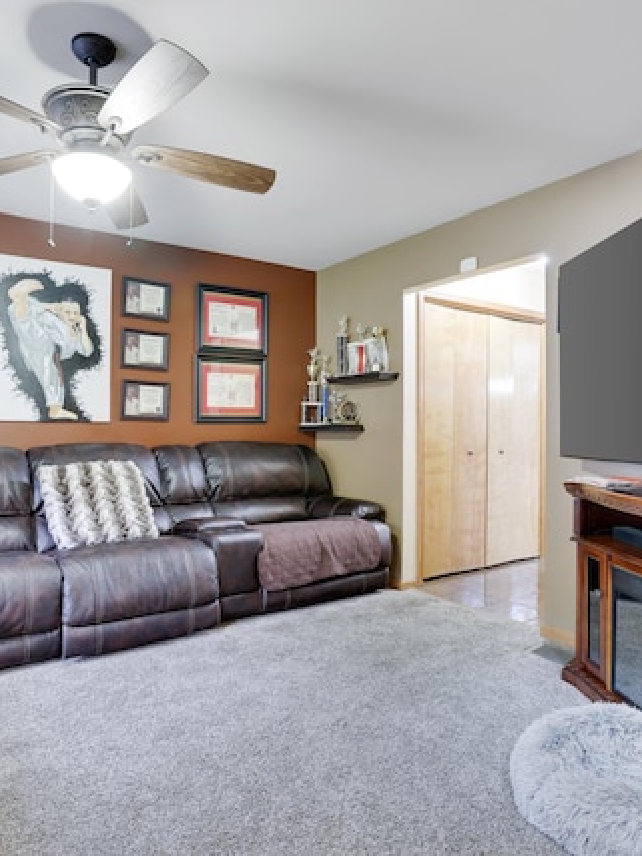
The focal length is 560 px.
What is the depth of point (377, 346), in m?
4.11
